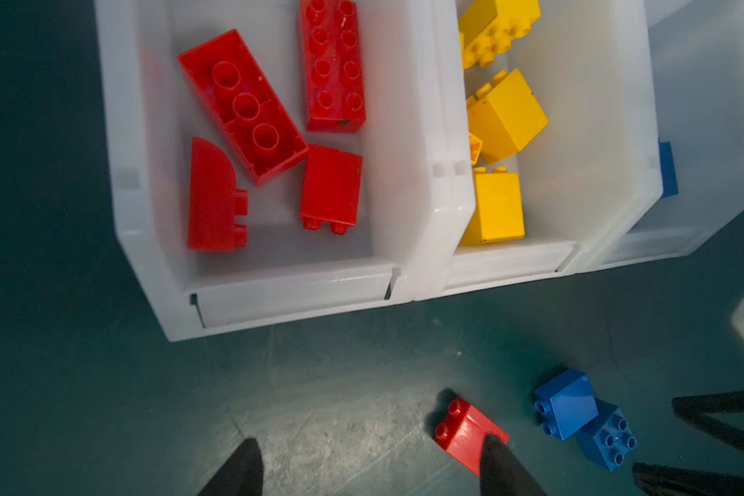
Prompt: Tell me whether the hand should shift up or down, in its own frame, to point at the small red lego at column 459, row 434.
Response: down

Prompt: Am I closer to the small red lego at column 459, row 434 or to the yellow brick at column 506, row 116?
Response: the small red lego

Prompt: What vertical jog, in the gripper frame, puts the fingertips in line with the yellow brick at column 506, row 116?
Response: 6.0 centimetres up

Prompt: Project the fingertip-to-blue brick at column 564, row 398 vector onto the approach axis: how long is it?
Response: 10.9 centimetres

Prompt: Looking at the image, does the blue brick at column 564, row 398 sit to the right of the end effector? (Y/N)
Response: Y

